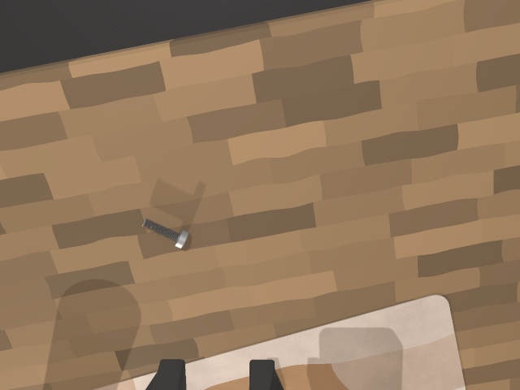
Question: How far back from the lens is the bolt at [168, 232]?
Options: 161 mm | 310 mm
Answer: 310 mm

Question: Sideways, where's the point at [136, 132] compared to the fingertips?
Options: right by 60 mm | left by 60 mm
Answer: left by 60 mm

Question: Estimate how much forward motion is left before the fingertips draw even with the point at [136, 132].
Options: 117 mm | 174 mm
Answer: 174 mm

